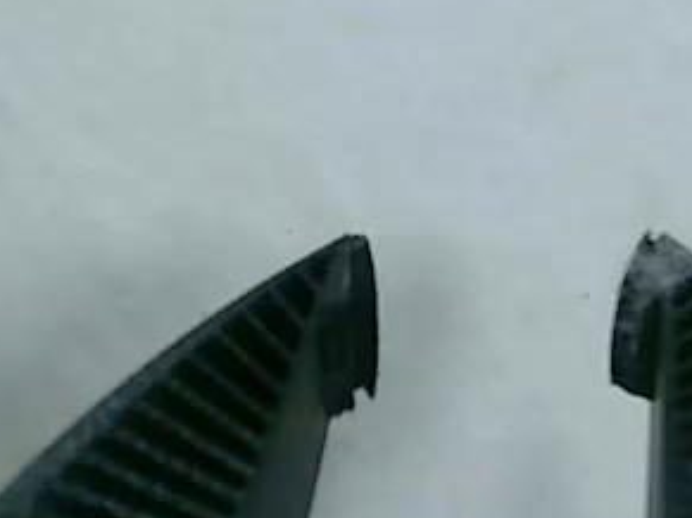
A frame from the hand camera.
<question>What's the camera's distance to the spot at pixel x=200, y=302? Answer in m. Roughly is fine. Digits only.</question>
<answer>0.17</answer>
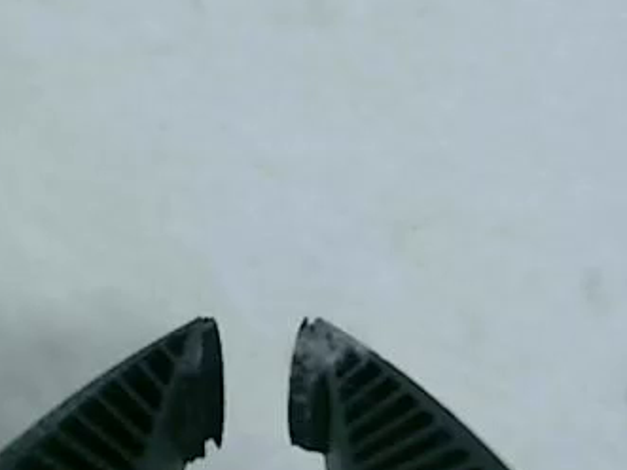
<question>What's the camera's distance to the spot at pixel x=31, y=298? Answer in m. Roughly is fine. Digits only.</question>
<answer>0.16</answer>
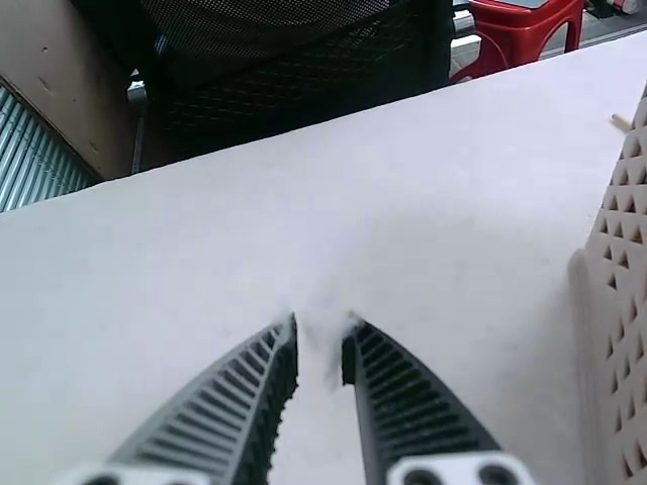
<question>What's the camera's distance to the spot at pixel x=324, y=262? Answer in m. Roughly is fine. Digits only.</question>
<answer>0.30</answer>
